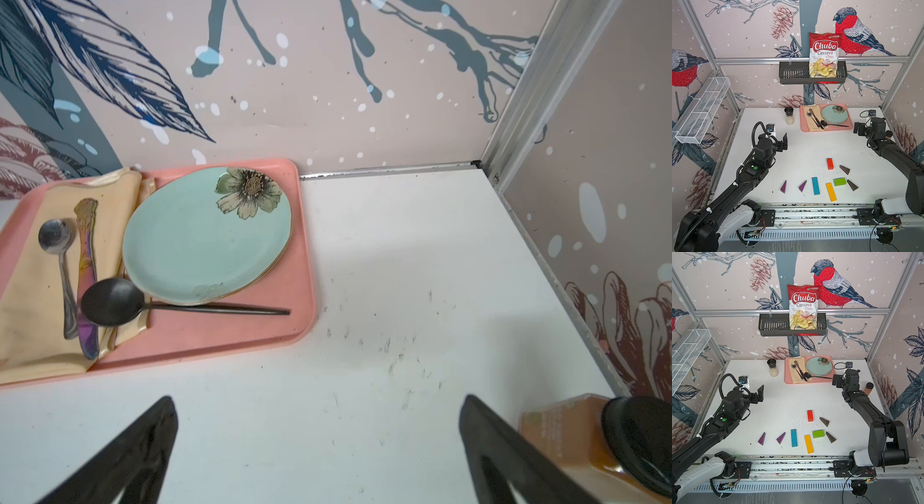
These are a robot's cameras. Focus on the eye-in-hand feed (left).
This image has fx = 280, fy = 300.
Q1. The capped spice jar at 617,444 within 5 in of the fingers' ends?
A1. nope

